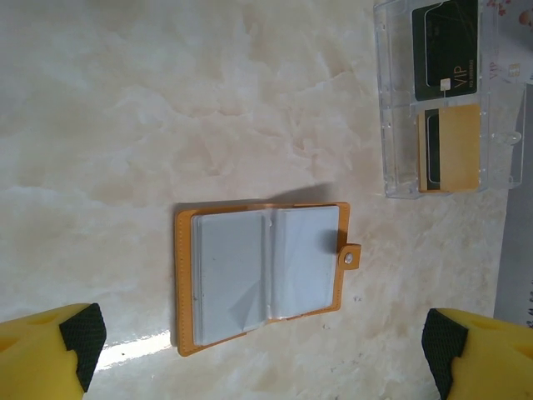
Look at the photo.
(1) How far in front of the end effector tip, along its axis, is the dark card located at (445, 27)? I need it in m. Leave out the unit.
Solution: 0.285
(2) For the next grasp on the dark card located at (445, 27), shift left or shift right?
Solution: right
